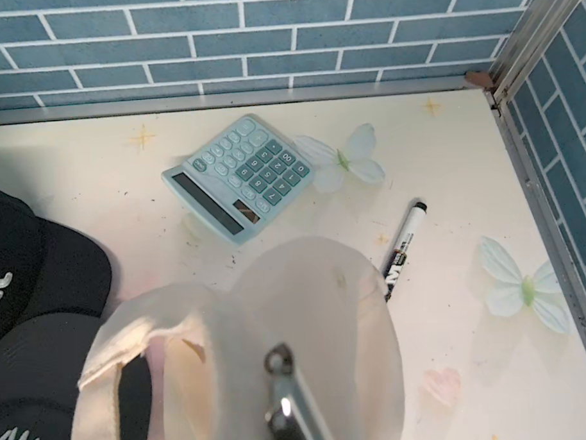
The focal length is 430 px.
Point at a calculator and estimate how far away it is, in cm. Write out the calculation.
Position in the image: (243, 176)
Opposite edges: (209, 141), (275, 216)
Size in pixels = √((275 - 209)² + (216 - 141)²) = 100 px
Real size ≈ 12.0 cm
Distance from the camera = focal length · real size / size in pixels = 430 · 12.0 / 100 = 51.6 cm
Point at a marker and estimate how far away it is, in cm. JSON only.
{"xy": [406, 235], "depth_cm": 49.1}
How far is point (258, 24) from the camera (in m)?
0.523
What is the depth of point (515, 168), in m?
0.566
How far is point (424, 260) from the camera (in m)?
0.493
